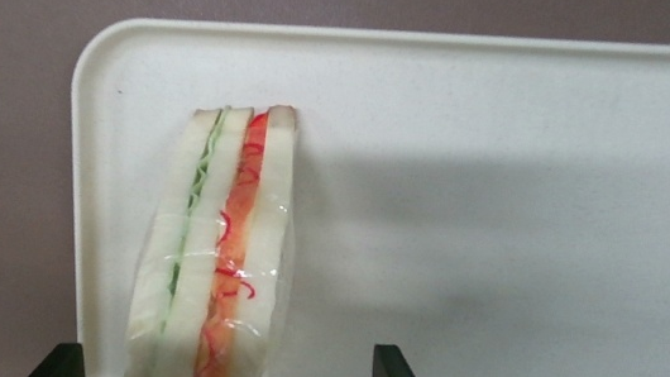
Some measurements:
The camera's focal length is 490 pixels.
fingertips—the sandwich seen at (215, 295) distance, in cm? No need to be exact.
2 centimeters
